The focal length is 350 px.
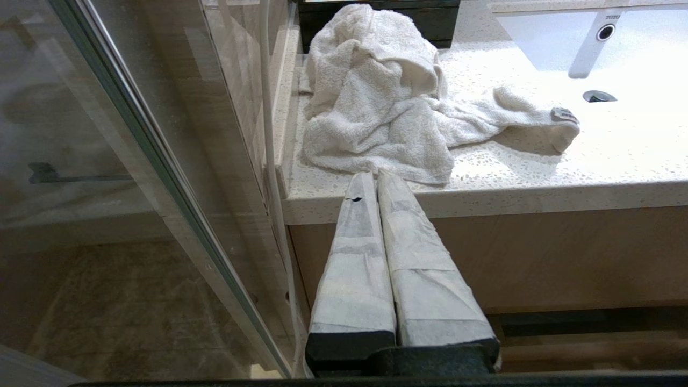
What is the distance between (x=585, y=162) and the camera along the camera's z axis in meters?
0.34

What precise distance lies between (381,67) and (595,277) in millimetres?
464

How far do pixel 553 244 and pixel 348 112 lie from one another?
32.1 cm

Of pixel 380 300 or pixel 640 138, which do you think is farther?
pixel 640 138

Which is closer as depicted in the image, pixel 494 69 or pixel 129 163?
pixel 129 163

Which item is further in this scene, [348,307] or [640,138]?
[640,138]

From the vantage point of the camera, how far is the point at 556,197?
1.085ft

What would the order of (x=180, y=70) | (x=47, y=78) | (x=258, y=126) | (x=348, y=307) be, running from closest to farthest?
(x=348, y=307), (x=47, y=78), (x=180, y=70), (x=258, y=126)

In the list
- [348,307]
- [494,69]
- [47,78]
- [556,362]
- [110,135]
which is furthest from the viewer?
[556,362]

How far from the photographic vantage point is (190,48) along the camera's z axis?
0.19m

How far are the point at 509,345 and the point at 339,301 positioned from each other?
0.73m

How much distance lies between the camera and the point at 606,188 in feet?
1.06

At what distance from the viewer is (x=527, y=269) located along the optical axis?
1.623 feet

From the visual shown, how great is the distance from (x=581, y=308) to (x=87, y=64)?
782mm

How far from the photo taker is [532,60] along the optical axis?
67.0cm

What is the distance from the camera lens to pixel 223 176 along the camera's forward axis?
0.26 metres

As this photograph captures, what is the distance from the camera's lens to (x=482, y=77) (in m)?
0.45

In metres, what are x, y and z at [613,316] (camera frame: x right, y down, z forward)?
(0.529, 0.230, 0.681)

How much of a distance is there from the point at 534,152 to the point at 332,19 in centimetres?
27.8

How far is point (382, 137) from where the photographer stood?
34.7 centimetres

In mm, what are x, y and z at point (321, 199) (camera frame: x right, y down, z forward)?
(-21, 0, 315)

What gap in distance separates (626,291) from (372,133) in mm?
534

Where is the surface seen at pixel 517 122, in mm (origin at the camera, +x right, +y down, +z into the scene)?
(169, -76, 340)
